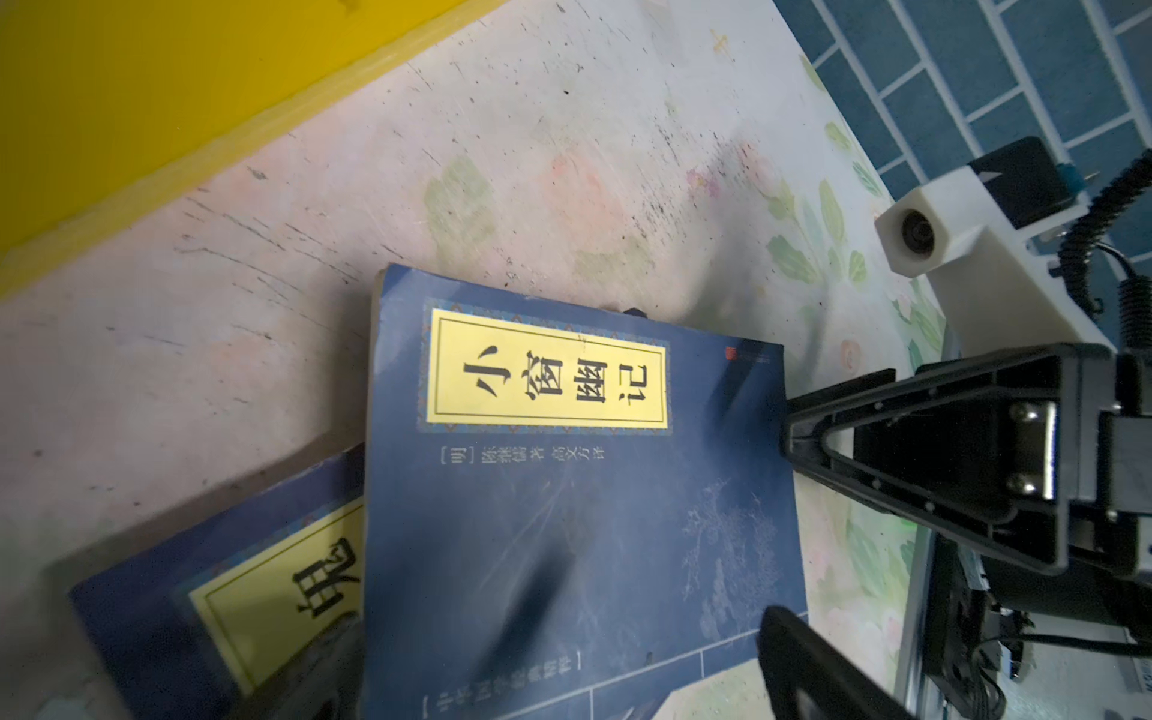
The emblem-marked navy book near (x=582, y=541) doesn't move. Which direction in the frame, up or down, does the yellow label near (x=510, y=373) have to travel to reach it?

Down.

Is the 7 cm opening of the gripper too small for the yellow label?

No.

